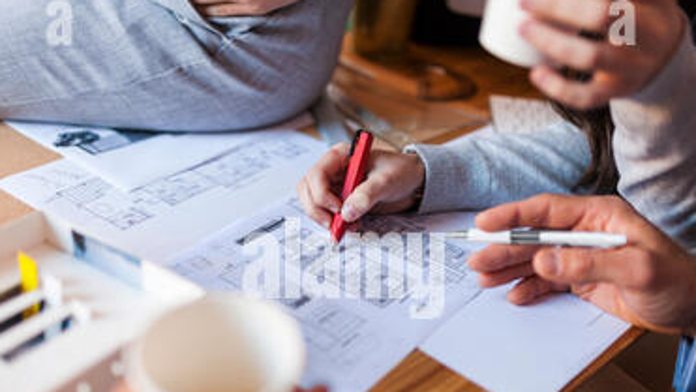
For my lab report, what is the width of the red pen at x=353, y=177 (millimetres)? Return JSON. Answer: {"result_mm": 15}
